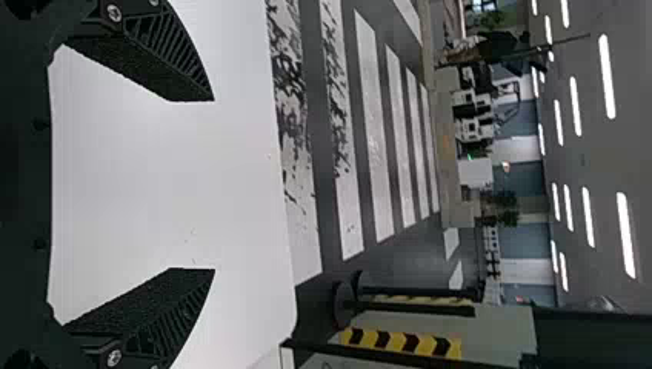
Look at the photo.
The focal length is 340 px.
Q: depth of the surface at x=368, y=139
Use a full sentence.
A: Relative to the camera, the surface at x=368, y=139 sits at a depth of 3.20m.
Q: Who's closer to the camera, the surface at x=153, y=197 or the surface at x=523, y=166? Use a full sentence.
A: Looking at the surface at x=153, y=197 and the surface at x=523, y=166, what sits nearer the lens is the surface at x=153, y=197.
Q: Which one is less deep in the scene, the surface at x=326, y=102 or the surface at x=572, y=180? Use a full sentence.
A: Comparing the surface at x=326, y=102 and the surface at x=572, y=180, the smaller distance from the camera belongs to the surface at x=326, y=102.
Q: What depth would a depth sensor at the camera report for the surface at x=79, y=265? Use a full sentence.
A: The surface at x=79, y=265 is at a depth of 0.32m.
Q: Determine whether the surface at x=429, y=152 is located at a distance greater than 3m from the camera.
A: Yes.
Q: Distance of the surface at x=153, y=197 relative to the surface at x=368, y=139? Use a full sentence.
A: The actual distance between the surface at x=368, y=139 and the surface at x=153, y=197 is close to 2.89m.
